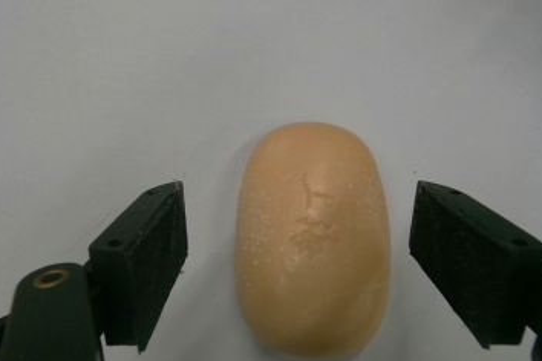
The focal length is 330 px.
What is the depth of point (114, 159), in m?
0.159
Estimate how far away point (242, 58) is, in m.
0.183
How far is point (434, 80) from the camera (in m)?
0.177
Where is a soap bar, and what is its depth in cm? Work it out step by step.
Pixel: (313, 217)
Edges: (236, 239), (388, 239)
Span in pixels = 388 - 236 = 152 px
Actual span ≈ 5.6 cm
Depth = focal length * actual span / span in pixels = 330 * 5.6 / 152 = 12.2 cm
